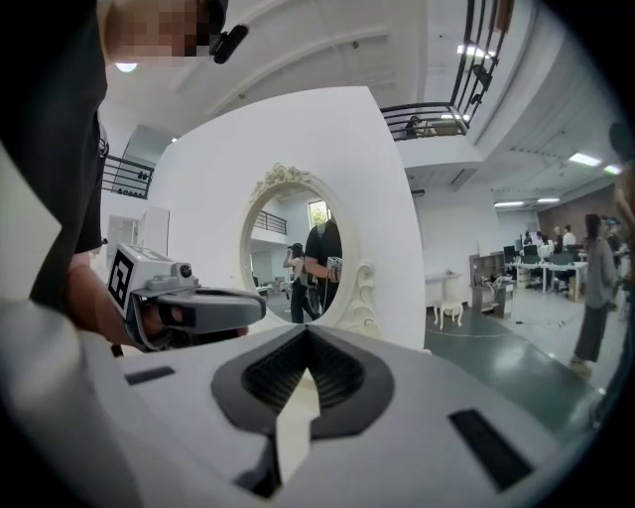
(1) How do pixel (x=245, y=274) and pixel (x=368, y=235) compare, which is closer to the camera?
Solution: I'd say pixel (x=368, y=235).
(2) How do pixel (x=220, y=249) and pixel (x=347, y=255) compare, which is closer to the camera?
Solution: I'd say pixel (x=347, y=255).
(3) How do pixel (x=416, y=146) and pixel (x=326, y=221) compare, which is closer to the camera?
Solution: I'd say pixel (x=326, y=221).
(4) Say how far pixel (x=368, y=235) is from pixel (x=347, y=255).
Solution: About 9.7 cm apart.
(5) Pixel (x=240, y=137) and pixel (x=326, y=221): distance?
Solution: I'd say 85.5 cm.
(6) Distance of pixel (x=240, y=137) from the lens?
Solution: The camera is 76.7 cm from pixel (x=240, y=137).
